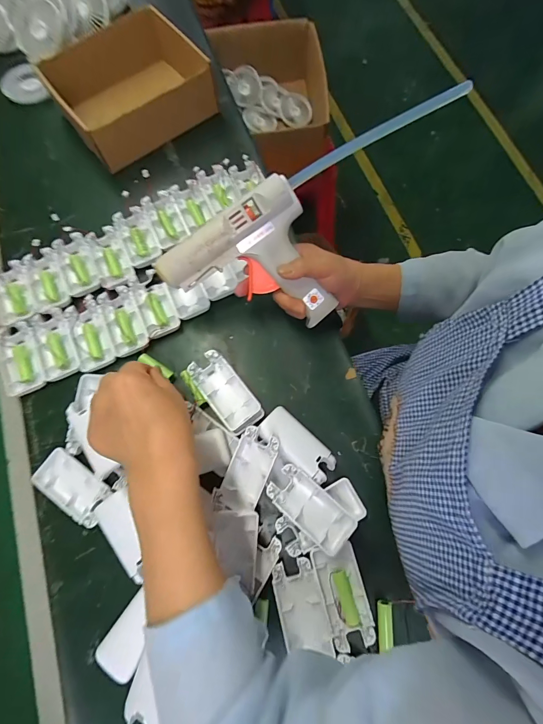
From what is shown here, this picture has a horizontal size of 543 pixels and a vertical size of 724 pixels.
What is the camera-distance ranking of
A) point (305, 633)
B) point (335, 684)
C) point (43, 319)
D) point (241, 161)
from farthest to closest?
point (241, 161) → point (43, 319) → point (305, 633) → point (335, 684)

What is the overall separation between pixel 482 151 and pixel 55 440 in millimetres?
1789

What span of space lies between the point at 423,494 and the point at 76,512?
1.190 ft

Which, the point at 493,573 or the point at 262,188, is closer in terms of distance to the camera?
the point at 493,573

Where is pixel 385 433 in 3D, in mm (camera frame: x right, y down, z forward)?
(126, 79, 360)

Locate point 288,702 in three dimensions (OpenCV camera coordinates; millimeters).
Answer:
(10, 199, 191)

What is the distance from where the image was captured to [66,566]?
359 millimetres

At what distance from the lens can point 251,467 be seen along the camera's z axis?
0.367m

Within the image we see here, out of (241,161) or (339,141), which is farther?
(339,141)

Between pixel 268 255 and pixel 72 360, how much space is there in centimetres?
28.0

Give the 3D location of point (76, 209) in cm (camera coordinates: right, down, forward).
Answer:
(-30.1, -23.6, 50.4)

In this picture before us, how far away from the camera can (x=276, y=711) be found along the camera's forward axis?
0.621ft

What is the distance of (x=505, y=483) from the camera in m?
0.186

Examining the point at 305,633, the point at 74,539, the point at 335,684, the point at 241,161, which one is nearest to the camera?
the point at 335,684

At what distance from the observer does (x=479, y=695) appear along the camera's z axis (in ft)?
0.532

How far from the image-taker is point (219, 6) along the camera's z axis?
1014 millimetres

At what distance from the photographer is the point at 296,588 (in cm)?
34.3

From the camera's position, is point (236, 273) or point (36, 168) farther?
point (36, 168)

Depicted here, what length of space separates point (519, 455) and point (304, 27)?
1.034m

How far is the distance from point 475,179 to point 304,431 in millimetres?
1589

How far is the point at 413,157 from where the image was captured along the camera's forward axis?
4.294 ft

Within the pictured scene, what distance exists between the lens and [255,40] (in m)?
0.810

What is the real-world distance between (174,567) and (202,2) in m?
1.456
